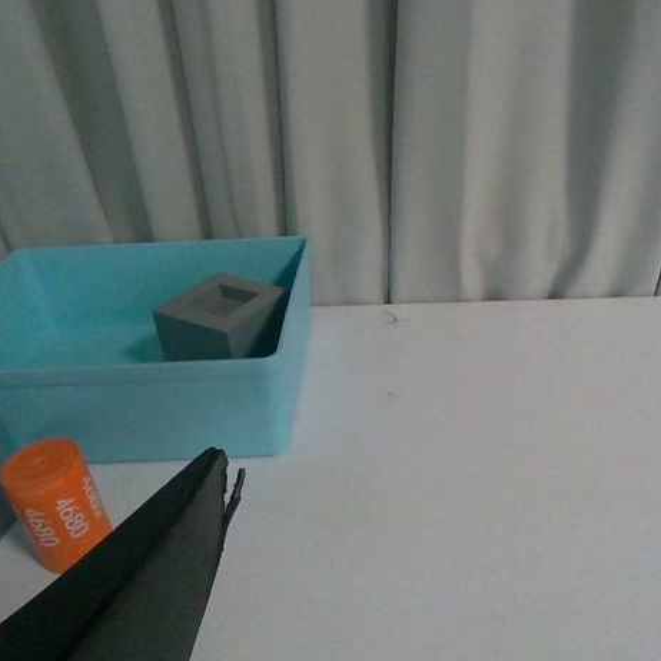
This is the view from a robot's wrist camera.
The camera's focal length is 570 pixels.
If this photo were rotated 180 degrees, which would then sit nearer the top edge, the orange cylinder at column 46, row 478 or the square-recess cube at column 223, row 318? The orange cylinder
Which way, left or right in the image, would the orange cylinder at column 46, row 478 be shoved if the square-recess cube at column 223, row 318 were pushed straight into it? Left
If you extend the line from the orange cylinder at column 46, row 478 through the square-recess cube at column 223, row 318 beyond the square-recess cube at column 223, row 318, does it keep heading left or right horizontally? Right
